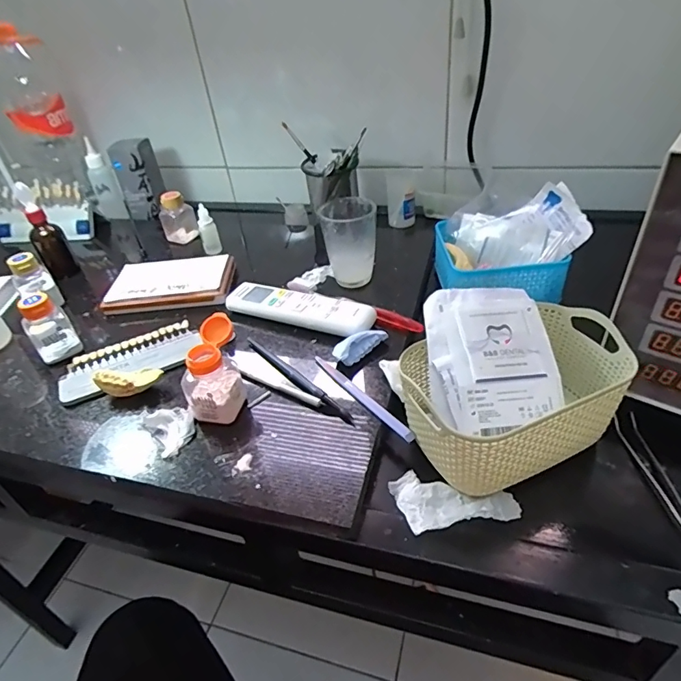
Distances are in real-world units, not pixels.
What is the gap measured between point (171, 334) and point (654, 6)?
73.7 cm

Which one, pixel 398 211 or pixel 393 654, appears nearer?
pixel 398 211

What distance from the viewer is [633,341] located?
15.04 inches

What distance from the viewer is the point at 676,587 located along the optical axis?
30.4 centimetres

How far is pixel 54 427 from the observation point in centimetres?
45.2

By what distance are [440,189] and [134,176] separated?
52.7cm

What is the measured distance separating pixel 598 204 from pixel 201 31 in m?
0.682

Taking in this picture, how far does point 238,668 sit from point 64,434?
77.6 cm

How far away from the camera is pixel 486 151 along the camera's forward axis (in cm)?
71.6

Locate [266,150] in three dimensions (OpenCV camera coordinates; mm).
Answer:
(-185, -473, 1170)

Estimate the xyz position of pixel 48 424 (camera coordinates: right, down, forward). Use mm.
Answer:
(-283, 81, 455)

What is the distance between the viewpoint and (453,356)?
38.7 cm

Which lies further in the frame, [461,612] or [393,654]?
[393,654]

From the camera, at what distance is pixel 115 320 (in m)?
0.603

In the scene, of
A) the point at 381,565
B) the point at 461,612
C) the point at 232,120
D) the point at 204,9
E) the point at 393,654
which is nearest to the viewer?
the point at 381,565

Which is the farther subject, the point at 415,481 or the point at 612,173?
the point at 612,173

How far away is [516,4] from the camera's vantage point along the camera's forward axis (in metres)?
0.614

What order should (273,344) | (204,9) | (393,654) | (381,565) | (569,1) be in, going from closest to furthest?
(381,565)
(273,344)
(569,1)
(204,9)
(393,654)

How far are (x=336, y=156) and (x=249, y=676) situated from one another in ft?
3.263

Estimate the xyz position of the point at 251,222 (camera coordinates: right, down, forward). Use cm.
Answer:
(-16.7, -22.2, 88.6)

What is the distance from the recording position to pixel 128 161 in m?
0.806

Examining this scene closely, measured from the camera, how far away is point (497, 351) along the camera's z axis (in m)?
0.388

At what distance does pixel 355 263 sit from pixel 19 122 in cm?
72.9
